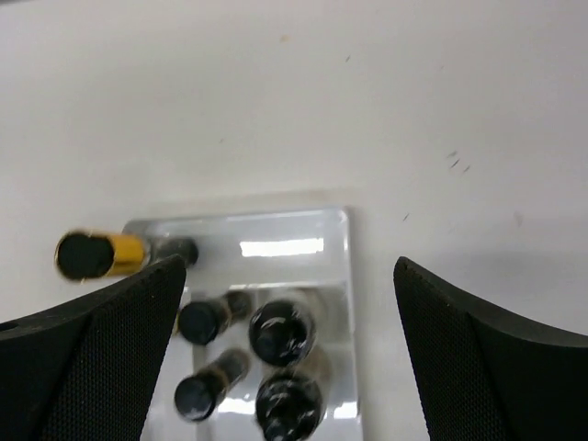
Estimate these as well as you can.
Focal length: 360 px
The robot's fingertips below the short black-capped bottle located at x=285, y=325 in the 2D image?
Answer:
no
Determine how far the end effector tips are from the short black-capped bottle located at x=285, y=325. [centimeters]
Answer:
17.1
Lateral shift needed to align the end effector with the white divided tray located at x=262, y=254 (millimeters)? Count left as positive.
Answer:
43
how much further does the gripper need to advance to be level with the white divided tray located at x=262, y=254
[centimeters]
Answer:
16.4
